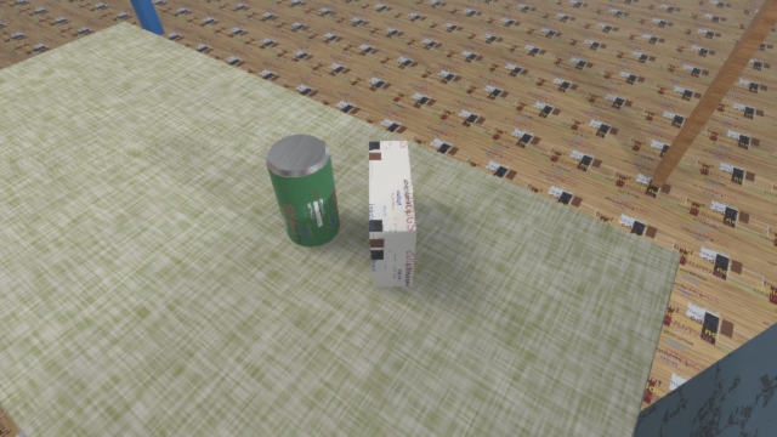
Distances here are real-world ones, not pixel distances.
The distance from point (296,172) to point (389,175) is 9 centimeters.
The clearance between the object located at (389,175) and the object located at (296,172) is 4 centimeters.
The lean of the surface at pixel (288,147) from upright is 90 degrees.
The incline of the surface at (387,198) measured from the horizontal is 0 degrees.
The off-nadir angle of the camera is 41 degrees.
